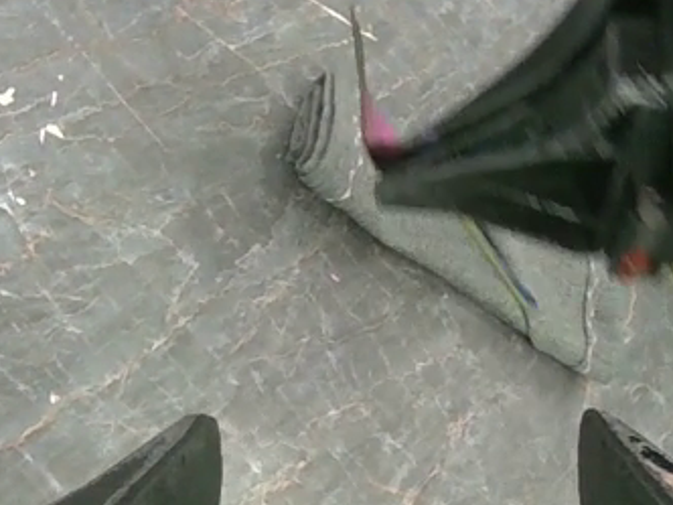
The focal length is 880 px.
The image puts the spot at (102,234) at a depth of 41.2 centimetres.
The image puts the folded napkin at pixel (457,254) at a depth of 51.3 centimetres.
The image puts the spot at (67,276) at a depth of 39.4 centimetres.
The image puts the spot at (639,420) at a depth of 58.6 centimetres.
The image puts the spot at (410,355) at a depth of 49.0 centimetres.
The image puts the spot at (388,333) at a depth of 48.7 centimetres.
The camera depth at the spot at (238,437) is 40.7 centimetres.
